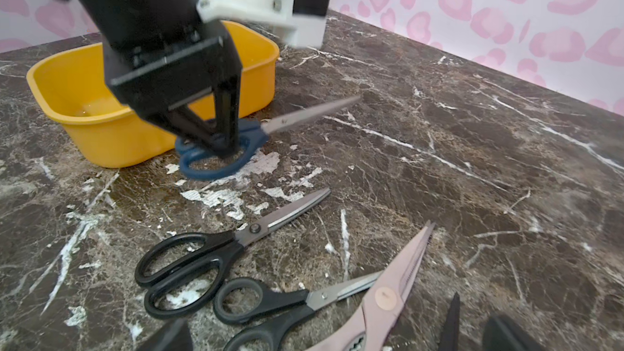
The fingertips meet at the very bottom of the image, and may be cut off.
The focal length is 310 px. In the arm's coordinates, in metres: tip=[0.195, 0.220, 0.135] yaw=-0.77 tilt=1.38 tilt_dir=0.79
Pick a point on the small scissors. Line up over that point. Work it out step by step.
Small scissors: at (269, 331)
Where the gripper would land: below the picture
Error right in the picture ≈ -0.037 m
Error up in the picture ≈ 0.056 m
Picture right, in the arm's axes = (cos(yaw), sin(yaw)) = (cos(-0.77), sin(-0.77)) = (0.718, -0.696)
Picture up, in the arm's axes = (-sin(yaw), cos(yaw)) = (0.696, 0.718)
Move = error right × picture right + error up × picture up = -0.037 × (0.718, -0.696) + 0.056 × (0.696, 0.718) = (0.012, 0.066) m
New position = tip + move = (0.195, 0.220) + (0.012, 0.066) = (0.207, 0.286) m
Distance to move = √(0.012² + 0.066²) = 0.067 m
Lined up to begin with (within 0.02 m)? 0.067 ≥ 0.02, so no
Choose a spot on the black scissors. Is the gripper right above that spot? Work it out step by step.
Black scissors: at (222, 246)
Where the gripper would land: below the picture
Error right in the picture ≈ -0.085 m
Error up in the picture ≈ 0.114 m
Picture right, in the arm's axes = (cos(yaw), sin(yaw)) = (cos(-0.77), sin(-0.77)) = (0.718, -0.696)
Picture up, in the arm's axes = (-sin(yaw), cos(yaw)) = (0.696, 0.718)
Move = error right × picture right + error up × picture up = -0.085 × (0.718, -0.696) + 0.114 × (0.696, 0.718) = (0.018, 0.141) m
New position = tip + move = (0.195, 0.220) + (0.018, 0.141) = (0.213, 0.361) m
Distance to move = √(0.018² + 0.141²) = 0.142 m
Lined up (within 0.02 m)? 0.142 ≥ 0.02, so no
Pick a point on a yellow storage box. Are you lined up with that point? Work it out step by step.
Yellow storage box: at (114, 138)
Where the gripper would land: below the picture
Error right in the picture ≈ -0.198 m
Error up in the picture ≈ 0.191 m
Picture right, in the arm's axes = (cos(yaw), sin(yaw)) = (cos(-0.77), sin(-0.77)) = (0.718, -0.696)
Picture up, in the arm's axes = (-sin(yaw), cos(yaw)) = (0.696, 0.718)
Move = error right × picture right + error up × picture up = -0.198 × (0.718, -0.696) + 0.191 × (0.696, 0.718) = (-0.009, 0.275) m
New position = tip + move = (0.195, 0.220) + (-0.009, 0.275) = (0.186, 0.495) m
Distance to move = √((-0.009)² + 0.275²) = 0.275 m
Lined up (within 0.02 m)? 0.275 ≥ 0.02, so no
